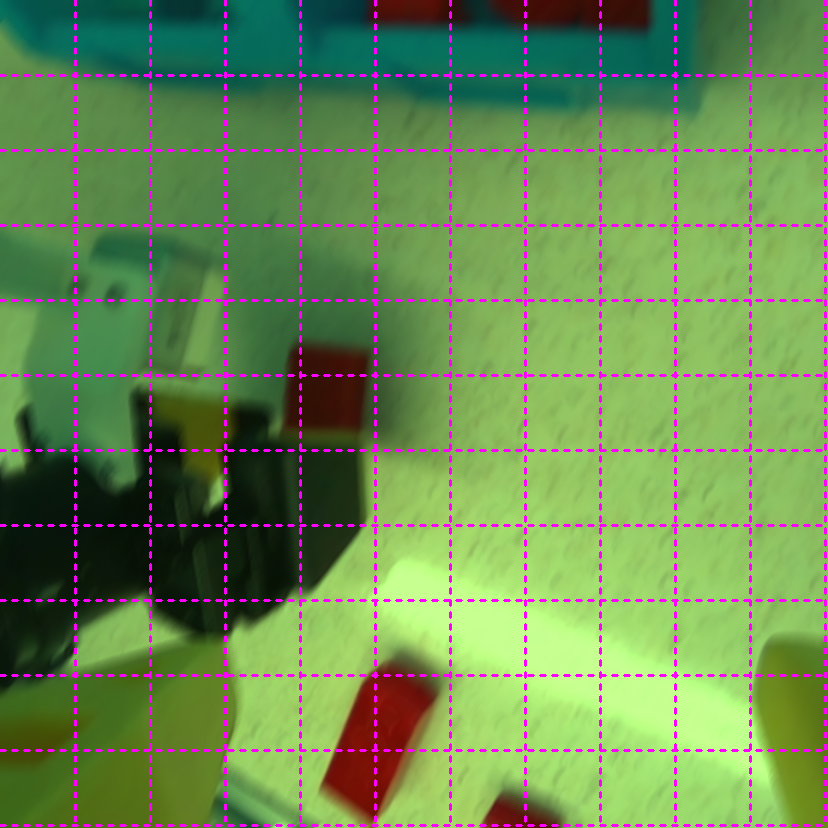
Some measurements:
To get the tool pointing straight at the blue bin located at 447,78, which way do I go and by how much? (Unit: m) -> 0.016 to the left; 0.076 up
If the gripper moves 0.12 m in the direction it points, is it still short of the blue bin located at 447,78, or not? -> Yes.
